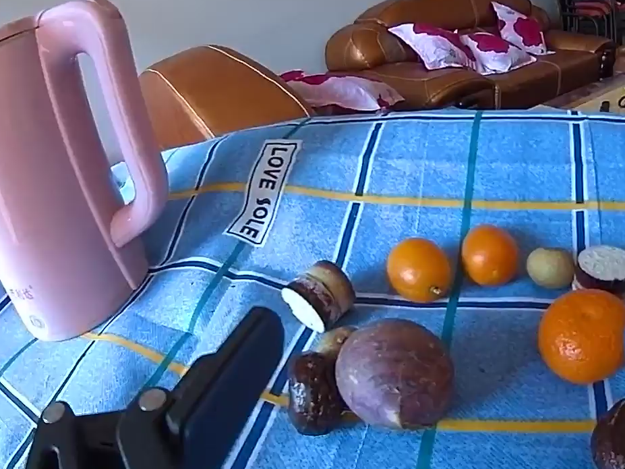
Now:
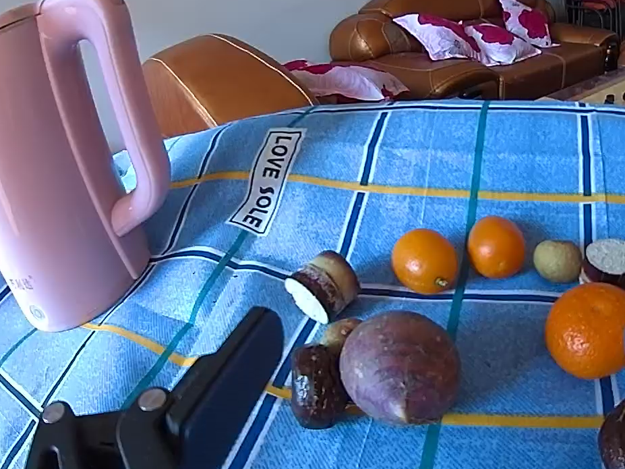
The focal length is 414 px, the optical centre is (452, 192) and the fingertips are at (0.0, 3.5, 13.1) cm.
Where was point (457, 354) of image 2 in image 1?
[450, 361]
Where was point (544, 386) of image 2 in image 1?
[537, 391]
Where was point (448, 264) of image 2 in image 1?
[441, 272]
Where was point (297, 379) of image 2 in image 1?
[294, 386]
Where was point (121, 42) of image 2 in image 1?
[118, 55]
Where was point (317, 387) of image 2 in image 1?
[314, 394]
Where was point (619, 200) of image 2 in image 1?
[612, 207]
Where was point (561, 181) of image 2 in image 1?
[554, 189]
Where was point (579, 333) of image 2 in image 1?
[571, 339]
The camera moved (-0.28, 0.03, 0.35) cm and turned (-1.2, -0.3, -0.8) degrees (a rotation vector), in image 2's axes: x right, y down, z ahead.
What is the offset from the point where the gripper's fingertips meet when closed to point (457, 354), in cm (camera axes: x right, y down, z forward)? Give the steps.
In image 1: (450, 361)
Lens distortion: small
Corrected for the turn = (450, 361) rotated by (1.2, 0.3, 0.8) degrees = (450, 351)
Shift in x = 450 - 457 = -7 px, too small to triangulate
Depth ≈ 16.1 cm
Right of the camera ≈ 0.2 cm
Down from the camera ≈ 6.6 cm
Offset = (right, down, depth) - fingertips = (0.2, 6.6, 16.1) - (0.0, 3.5, 13.1) = (0.2, 3.1, 3.0) cm
Would the fingertips close on that exact spot? no
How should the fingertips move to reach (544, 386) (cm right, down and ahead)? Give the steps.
In image 1: (537, 391)
Lens distortion: too large to triangulate
Depth ≈ 17.2 cm
Right of the camera ≈ 4.2 cm
Down from the camera ≈ 8.9 cm
Offset = (right, down, depth) - fingertips = (4.2, 8.9, 17.2) - (0.0, 3.5, 13.1) = (4.2, 5.4, 4.1) cm
Would the fingertips close on that exact spot? no
